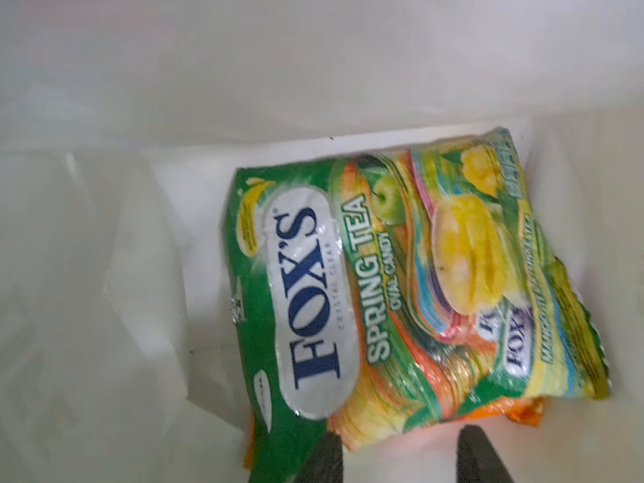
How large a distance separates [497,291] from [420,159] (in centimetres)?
6.9

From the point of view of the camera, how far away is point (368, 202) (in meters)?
0.175

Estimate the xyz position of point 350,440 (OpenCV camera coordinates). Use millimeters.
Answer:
(14, 79, 170)

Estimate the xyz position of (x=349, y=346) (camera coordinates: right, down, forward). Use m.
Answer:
(0.013, 0.041, 0.169)

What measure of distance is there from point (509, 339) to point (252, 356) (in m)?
0.116

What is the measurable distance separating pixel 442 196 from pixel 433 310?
49 millimetres

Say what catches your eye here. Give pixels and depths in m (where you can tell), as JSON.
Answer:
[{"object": "bag", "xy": [21, 263]}, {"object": "packet", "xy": [388, 289], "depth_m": 0.170}]

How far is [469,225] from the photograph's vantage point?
0.173m

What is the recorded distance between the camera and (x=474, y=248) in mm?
170

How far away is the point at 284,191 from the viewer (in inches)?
7.19

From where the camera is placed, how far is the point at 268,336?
0.586 feet

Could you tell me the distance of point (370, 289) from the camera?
17.1cm

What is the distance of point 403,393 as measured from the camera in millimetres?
163

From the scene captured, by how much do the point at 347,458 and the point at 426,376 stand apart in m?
0.054

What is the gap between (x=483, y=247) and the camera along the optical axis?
0.174 metres
